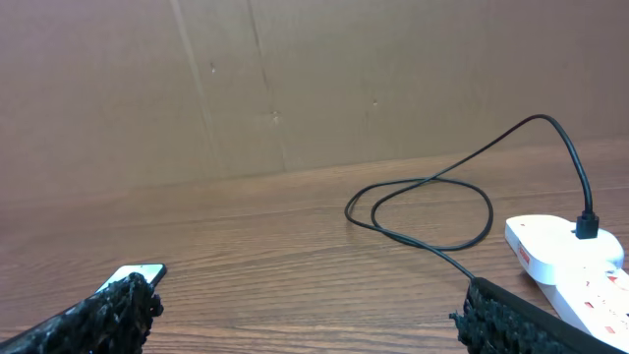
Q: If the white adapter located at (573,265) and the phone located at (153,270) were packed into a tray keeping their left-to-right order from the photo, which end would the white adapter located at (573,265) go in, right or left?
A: right
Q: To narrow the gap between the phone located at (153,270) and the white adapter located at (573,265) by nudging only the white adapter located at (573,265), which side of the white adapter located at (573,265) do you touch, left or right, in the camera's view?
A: right
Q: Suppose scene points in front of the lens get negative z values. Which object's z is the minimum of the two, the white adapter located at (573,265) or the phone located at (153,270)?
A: the phone
